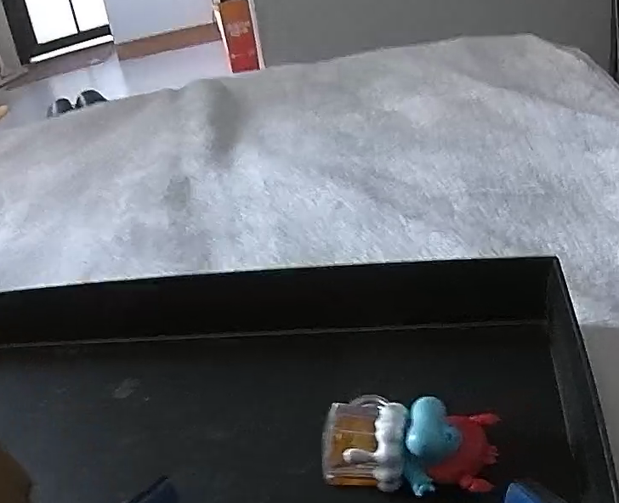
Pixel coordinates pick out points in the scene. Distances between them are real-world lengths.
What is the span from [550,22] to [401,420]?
1.475 meters

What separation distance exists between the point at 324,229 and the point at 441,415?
174mm

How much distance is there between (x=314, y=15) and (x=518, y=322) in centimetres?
132.1

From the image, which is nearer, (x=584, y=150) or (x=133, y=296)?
(x=133, y=296)

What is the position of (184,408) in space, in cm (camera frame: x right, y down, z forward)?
(-5.0, 6.2, 24.4)

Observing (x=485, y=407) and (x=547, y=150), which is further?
(x=547, y=150)

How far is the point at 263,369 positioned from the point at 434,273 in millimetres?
79

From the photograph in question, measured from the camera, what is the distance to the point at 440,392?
0.230 metres

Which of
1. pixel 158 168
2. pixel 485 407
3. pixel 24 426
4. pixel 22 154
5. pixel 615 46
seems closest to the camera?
pixel 485 407

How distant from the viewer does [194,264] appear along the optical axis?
35.0cm

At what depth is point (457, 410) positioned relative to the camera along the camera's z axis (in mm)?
221

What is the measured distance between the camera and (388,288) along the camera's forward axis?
253 mm

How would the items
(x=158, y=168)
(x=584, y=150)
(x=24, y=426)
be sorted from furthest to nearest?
(x=158, y=168), (x=584, y=150), (x=24, y=426)

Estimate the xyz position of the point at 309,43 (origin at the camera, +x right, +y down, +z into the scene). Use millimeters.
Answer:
(-4, -501, 1470)

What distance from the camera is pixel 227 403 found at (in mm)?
242

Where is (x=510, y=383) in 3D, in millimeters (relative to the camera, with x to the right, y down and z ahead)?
(76, 49, 227)

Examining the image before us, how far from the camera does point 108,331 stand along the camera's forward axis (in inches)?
11.16

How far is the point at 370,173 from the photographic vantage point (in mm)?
397

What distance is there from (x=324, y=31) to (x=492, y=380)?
1350mm

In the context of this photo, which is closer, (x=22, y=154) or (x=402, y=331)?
(x=402, y=331)

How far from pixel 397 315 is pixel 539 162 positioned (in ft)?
0.580

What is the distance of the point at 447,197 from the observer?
35.8cm

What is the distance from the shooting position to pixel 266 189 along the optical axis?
0.407 metres
